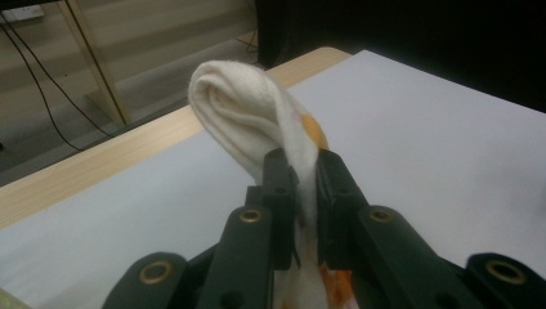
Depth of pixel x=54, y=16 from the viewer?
1.027 m
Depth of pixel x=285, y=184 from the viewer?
0.084 m
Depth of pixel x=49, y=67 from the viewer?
1.071 m
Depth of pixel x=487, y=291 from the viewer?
0.053 m
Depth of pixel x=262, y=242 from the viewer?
0.062 m
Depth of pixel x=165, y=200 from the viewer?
0.315 m
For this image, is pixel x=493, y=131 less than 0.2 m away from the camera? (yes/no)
no
